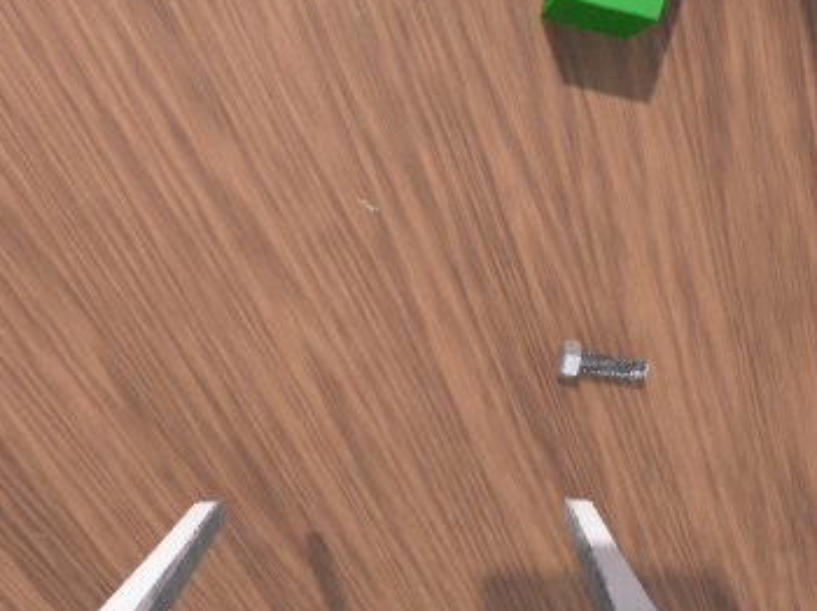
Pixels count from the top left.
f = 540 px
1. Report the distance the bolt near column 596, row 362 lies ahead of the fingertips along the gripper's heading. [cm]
About 3.9 cm
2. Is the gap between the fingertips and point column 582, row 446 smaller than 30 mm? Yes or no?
No
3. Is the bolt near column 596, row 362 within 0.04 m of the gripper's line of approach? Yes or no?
No
